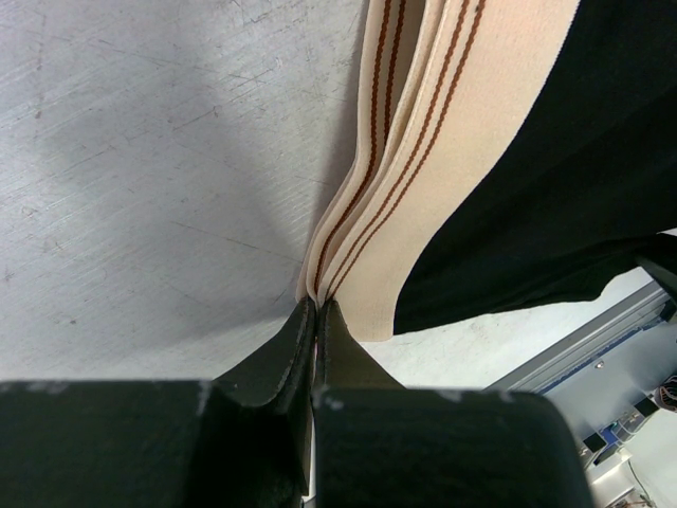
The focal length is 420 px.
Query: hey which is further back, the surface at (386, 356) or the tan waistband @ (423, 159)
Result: the surface at (386, 356)
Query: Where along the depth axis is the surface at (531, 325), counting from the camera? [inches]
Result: 10.5 inches
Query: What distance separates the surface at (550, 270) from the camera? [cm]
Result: 19.8 centimetres
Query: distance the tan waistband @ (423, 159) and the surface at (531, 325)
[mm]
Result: 195 millimetres
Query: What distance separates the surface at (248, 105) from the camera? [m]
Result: 0.096 metres
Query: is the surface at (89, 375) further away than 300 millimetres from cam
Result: nope
